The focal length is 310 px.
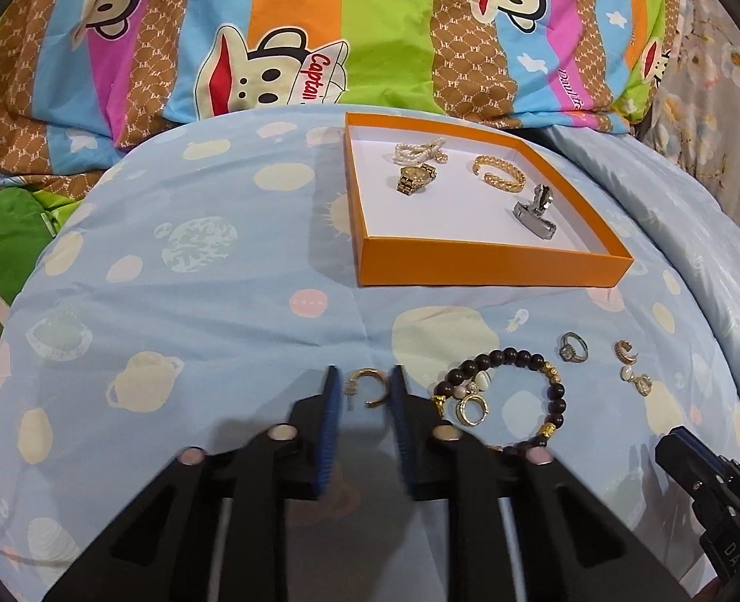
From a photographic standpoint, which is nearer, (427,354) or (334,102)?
(427,354)

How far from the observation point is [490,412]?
124mm

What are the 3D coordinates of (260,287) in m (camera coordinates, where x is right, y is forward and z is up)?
(-0.058, 0.154, 0.007)

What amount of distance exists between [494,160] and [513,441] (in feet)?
0.928

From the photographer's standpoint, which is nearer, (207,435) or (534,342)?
(207,435)

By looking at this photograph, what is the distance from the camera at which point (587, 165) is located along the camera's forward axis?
348mm

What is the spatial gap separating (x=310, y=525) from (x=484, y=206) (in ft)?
0.795

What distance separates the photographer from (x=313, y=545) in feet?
0.273

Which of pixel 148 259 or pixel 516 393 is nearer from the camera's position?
pixel 516 393

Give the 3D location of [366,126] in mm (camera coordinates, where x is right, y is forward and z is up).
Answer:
(-3, 276, 176)

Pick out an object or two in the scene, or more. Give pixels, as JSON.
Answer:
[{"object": "gold hoop earring", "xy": [368, 387]}]

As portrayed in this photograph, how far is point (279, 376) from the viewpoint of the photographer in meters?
0.125

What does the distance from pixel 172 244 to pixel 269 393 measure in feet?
0.406

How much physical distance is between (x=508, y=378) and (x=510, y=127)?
439mm

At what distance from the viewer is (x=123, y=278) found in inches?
5.70

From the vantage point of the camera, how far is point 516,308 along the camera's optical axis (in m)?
0.162

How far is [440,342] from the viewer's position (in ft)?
0.473

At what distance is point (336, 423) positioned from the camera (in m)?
0.094
